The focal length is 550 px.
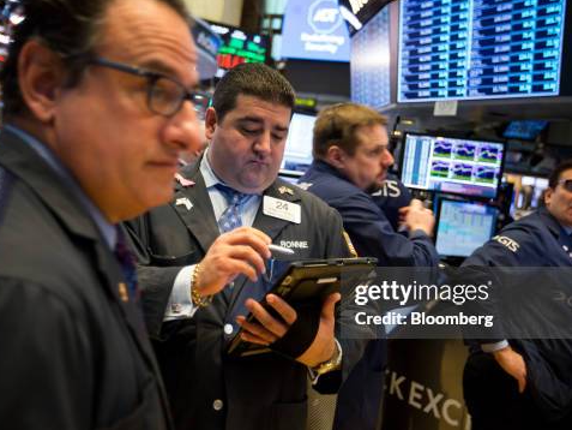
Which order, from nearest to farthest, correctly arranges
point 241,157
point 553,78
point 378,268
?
point 241,157, point 378,268, point 553,78

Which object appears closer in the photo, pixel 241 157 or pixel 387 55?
pixel 241 157

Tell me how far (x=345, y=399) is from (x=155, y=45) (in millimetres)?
2259

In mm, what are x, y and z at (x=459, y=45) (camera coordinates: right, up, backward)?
(1228, 1198, -3911)

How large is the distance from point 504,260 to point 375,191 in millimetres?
815

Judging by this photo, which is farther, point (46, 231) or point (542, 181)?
point (542, 181)

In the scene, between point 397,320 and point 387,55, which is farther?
point 387,55

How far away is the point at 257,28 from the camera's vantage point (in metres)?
12.7

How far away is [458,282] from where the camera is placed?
2832 mm

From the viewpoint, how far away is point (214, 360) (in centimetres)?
155

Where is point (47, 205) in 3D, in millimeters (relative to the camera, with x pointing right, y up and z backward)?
(-324, 12, -737)

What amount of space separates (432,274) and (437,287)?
0.42 feet

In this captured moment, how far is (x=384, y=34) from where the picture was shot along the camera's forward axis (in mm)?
4696

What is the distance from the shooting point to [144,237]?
1.65 meters

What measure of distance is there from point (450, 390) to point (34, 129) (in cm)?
287

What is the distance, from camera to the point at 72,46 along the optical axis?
0.80m

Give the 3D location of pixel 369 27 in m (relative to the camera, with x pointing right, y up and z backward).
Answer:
(0.77, 1.72, -5.07)

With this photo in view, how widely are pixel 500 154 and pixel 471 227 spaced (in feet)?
1.78

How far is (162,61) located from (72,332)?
1.46 ft

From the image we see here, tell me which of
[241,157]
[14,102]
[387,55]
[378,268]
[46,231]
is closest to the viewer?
[46,231]

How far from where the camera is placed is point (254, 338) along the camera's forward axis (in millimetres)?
1457

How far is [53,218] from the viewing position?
73cm

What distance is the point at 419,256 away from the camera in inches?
102
